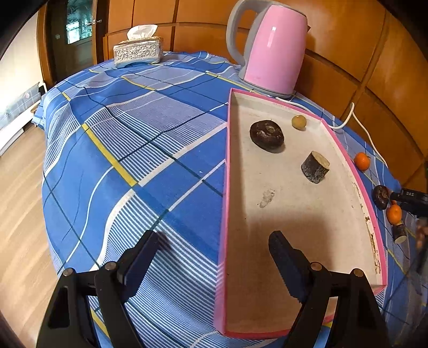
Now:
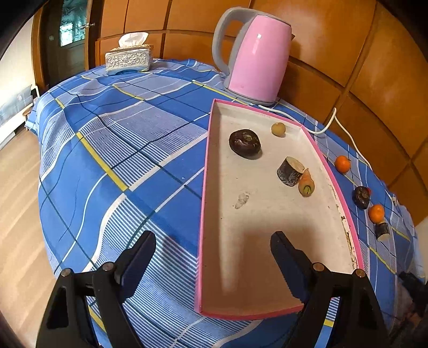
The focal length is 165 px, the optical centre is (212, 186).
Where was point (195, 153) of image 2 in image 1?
[213, 145]
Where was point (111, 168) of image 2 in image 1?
[118, 160]
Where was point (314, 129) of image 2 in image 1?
[332, 124]
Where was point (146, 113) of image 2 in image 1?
[157, 103]
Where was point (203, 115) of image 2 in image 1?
[220, 105]
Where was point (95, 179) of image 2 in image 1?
[100, 172]
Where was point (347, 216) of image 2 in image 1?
[372, 216]
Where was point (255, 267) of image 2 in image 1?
hidden
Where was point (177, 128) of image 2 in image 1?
[192, 117]
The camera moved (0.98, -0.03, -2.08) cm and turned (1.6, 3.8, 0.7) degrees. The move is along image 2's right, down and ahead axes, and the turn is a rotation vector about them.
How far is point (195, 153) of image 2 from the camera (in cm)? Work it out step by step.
Same point in image 1: (213, 145)
Lens distortion: small
Corrected for the turn = (213, 145) rotated by (-1.6, -3.8, -0.7) degrees = (202, 150)
Shift in x = 202 - 195 = 7 px, too small to triangulate
Estimated depth ~ 20.6 cm
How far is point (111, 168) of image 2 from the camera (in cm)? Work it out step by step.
Same point in image 1: (118, 160)
Lens distortion: too large to triangulate
Estimated depth ~ 16.5 cm
